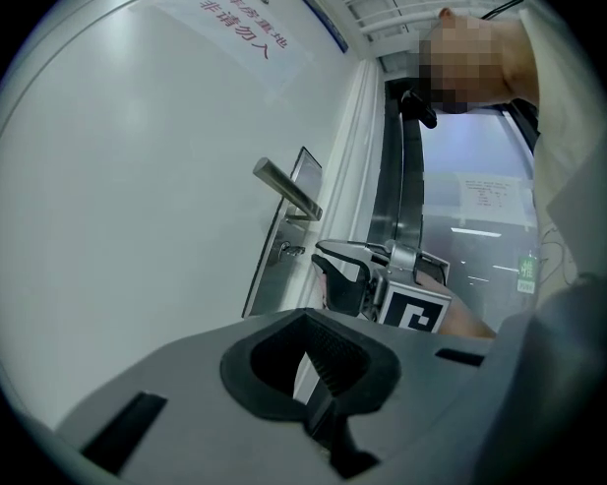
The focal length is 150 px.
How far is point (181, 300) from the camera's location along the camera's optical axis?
150 mm

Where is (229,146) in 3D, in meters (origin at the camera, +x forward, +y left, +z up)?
(0.167, 0.100, 0.131)

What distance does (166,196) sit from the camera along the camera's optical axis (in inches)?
4.92

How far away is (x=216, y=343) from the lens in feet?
0.20

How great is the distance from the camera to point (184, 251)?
149 millimetres

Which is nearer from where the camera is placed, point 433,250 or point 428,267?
point 428,267

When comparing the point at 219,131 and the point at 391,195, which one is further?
the point at 391,195

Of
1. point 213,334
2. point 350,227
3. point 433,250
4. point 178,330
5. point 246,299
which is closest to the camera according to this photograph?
point 213,334

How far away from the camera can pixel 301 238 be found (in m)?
0.29

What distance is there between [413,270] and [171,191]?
29.1 cm

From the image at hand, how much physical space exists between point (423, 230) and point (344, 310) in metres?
0.58

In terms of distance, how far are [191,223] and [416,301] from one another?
0.815ft

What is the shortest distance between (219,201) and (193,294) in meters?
0.13

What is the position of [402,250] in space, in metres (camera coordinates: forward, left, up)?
(0.160, -0.119, -0.010)

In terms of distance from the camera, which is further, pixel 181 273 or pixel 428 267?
pixel 428 267

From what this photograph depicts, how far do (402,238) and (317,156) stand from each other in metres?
0.49

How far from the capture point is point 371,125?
0.40 metres

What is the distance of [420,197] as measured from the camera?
0.56m

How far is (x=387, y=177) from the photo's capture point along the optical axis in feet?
1.89

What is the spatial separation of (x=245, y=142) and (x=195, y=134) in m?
0.07

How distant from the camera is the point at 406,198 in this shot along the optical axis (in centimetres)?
58.6

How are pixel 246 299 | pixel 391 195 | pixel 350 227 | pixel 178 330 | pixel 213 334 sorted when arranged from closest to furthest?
pixel 213 334 < pixel 178 330 < pixel 246 299 < pixel 350 227 < pixel 391 195

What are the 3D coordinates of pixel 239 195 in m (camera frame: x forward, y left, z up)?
(0.192, 0.090, 0.066)
